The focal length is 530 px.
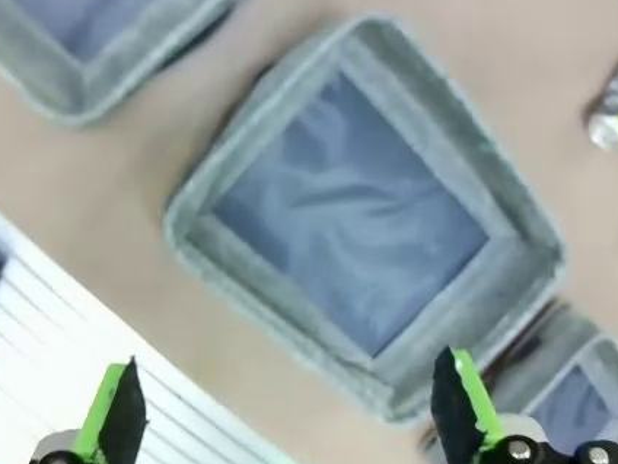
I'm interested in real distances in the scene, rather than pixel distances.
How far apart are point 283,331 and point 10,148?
0.863ft

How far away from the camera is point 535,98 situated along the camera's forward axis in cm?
47.7

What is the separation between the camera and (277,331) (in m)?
0.389

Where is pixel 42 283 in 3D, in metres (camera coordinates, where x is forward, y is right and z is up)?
(0.554, -0.301, -0.059)

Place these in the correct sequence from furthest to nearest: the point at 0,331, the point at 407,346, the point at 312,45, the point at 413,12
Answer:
1. the point at 0,331
2. the point at 407,346
3. the point at 413,12
4. the point at 312,45

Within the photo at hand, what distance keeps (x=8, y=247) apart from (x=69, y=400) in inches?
8.02

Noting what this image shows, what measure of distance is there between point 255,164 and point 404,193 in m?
0.133

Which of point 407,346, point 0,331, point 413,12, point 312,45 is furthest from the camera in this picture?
point 0,331

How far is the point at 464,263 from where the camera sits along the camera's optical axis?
49.1 centimetres

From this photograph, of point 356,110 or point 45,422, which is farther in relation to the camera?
point 45,422

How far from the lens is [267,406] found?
488mm

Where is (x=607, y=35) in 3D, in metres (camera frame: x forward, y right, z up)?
(0.481, 0.320, 0.205)

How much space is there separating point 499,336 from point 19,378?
0.539 m

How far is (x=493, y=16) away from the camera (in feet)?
1.471

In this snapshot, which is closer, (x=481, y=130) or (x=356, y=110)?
(x=481, y=130)

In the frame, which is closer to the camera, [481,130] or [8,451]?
[481,130]

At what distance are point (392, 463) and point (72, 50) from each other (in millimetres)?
507

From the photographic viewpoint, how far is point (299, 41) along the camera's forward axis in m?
0.416

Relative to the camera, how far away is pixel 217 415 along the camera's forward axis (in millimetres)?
642

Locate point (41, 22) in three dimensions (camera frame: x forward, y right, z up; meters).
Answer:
(0.360, -0.207, 0.166)

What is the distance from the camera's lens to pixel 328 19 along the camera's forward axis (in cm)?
41.7

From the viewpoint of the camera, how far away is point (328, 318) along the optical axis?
475mm

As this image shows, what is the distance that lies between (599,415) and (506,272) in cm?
30.2
